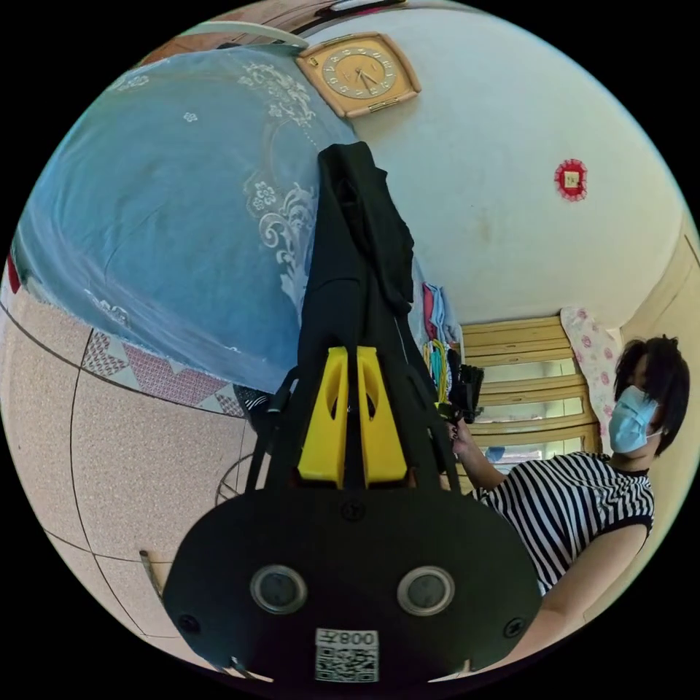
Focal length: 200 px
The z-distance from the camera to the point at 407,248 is 754 mm.
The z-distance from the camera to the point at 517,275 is 1331 mm.
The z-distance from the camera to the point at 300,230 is 330 mm.
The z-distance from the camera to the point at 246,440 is 808 mm.
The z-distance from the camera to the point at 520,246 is 1068 mm.
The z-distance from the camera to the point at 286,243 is 298 mm.
